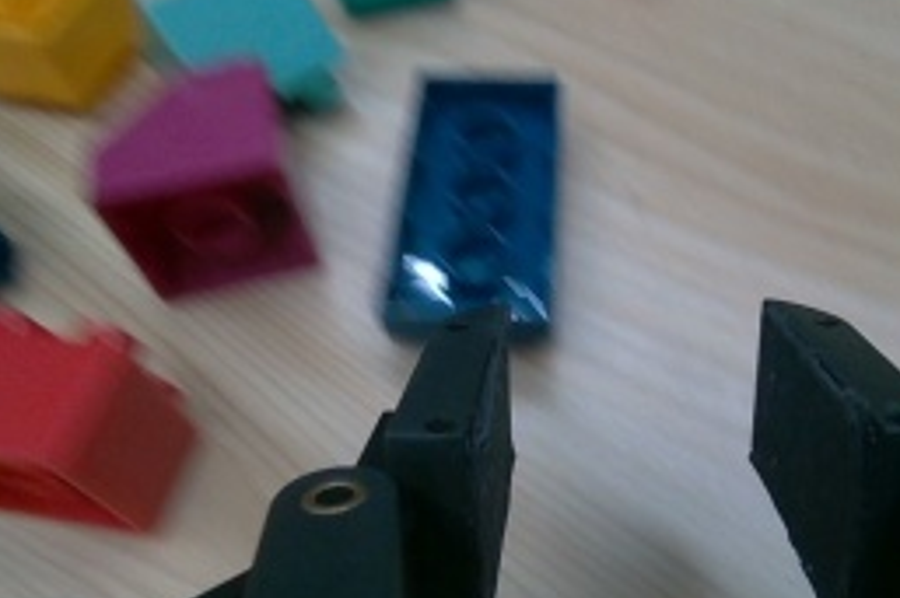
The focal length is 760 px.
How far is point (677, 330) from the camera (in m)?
0.149
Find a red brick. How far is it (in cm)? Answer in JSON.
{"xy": [15, 414], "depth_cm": 10.2}
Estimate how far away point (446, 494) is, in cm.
7.0
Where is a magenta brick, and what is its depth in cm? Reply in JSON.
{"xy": [204, 176], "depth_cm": 12.5}
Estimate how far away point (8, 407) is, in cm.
10.2
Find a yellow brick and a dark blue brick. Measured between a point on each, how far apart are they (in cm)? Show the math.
Yellow brick: pixel (26, 19), depth ≈ 16.1 cm
Dark blue brick: pixel (474, 201), depth ≈ 15.5 cm
Difference in the image plane ≈ 10.4 cm
Depth difference = 16.1 - 15.5 = 0.6 cm
Distance = √(difference in the image plane² + depth difference²) = √(10.4² + 0.6²) = 10.4 cm
